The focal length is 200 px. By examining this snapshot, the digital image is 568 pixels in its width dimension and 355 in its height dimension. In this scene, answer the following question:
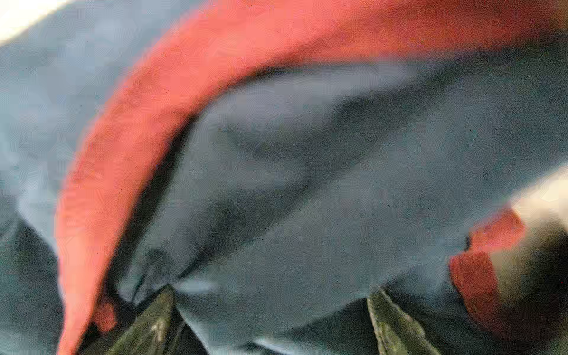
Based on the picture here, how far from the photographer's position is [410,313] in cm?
7.3

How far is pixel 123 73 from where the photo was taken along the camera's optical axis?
2.15 inches

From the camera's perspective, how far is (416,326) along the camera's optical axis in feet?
0.214

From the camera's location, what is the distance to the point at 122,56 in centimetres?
5.4

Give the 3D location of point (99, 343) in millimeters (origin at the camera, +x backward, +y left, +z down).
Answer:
(-54, 48, 42)

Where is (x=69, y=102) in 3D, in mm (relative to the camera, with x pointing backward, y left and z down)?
(-57, 59, -20)

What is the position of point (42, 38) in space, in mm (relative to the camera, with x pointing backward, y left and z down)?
(-54, 64, -36)

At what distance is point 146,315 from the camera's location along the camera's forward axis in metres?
0.065

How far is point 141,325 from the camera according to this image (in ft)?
0.209

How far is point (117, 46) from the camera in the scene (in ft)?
0.175

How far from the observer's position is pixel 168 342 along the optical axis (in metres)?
0.085

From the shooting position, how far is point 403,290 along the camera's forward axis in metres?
0.082
